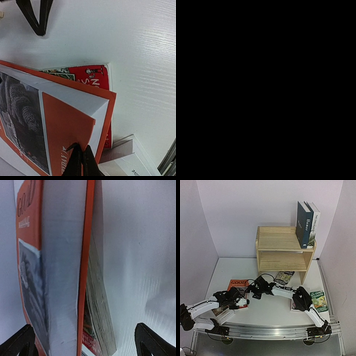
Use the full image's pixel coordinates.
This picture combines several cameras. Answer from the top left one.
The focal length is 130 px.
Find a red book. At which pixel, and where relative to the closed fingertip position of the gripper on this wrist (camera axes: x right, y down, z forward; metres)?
(95, 75), offset (0.013, -0.066, 0.054)

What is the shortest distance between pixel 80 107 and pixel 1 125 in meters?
0.19

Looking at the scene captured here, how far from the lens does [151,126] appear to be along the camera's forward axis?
167 millimetres

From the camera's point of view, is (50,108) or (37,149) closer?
(50,108)

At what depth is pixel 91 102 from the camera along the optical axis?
0.10 metres

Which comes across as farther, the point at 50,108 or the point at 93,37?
the point at 93,37

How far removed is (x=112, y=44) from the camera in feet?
0.51

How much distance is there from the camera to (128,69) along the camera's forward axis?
0.521ft

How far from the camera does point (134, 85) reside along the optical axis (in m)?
0.16

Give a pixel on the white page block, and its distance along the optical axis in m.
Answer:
(75, 97), 0.102 m

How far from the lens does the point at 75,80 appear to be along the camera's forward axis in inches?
6.15

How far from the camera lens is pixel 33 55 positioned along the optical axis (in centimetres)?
19.7

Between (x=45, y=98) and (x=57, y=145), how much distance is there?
1.79 inches

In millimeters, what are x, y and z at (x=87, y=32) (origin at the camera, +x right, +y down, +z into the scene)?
(0, -77, 161)

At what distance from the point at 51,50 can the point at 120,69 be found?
10.8 cm

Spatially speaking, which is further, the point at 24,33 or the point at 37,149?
the point at 24,33

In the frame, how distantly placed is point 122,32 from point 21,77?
0.14m

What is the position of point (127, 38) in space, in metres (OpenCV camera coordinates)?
(0.052, -0.064, 0.148)

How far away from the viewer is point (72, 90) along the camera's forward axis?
114 mm
